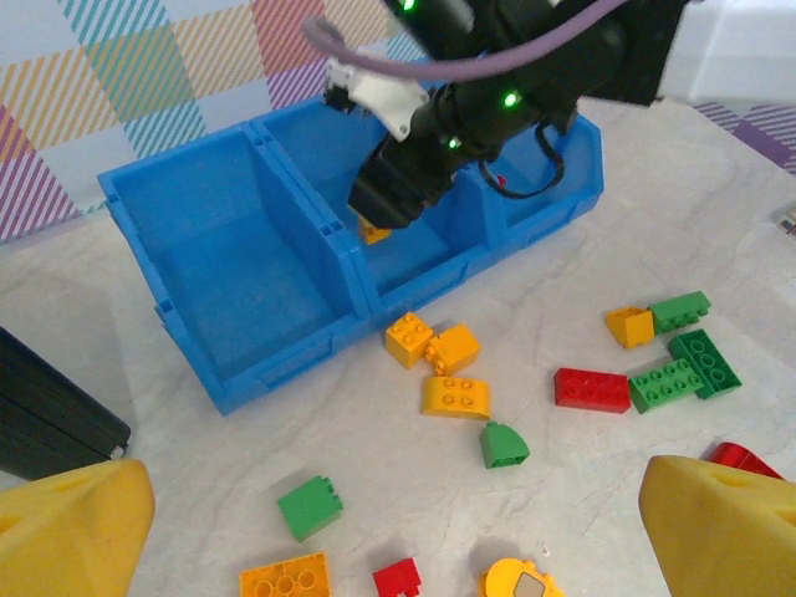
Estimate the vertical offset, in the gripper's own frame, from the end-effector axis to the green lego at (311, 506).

down 23.5 centimeters

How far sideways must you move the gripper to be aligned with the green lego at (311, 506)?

left 6.2 centimeters

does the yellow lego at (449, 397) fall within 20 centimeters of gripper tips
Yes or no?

no

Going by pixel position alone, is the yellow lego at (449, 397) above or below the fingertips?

above

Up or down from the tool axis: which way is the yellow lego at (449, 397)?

down

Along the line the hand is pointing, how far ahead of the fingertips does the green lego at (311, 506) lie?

20.0 centimeters

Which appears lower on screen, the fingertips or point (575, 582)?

point (575, 582)

